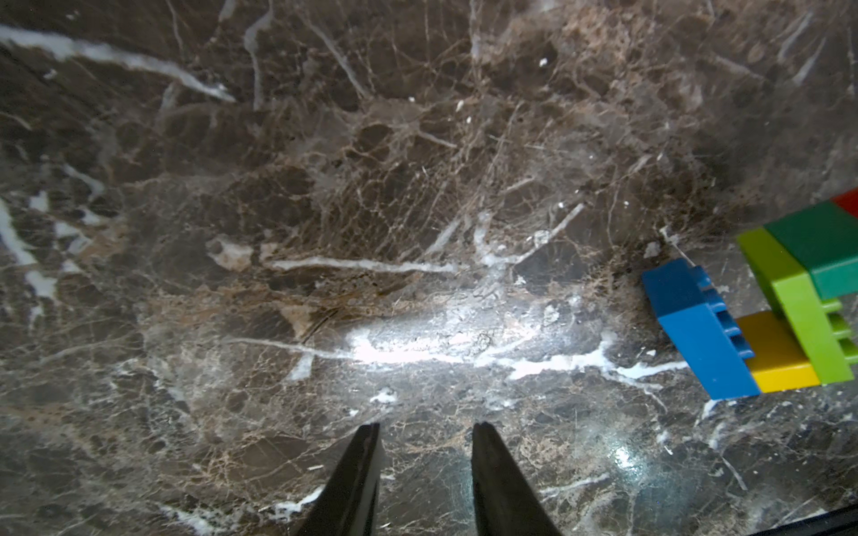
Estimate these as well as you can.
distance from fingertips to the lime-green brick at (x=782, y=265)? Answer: 15.5 cm
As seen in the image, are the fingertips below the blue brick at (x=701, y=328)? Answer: yes
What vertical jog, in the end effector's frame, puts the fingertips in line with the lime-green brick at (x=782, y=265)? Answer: up: 3.5 cm
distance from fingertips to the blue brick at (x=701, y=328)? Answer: 13.2 cm
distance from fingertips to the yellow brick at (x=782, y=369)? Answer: 16.0 cm
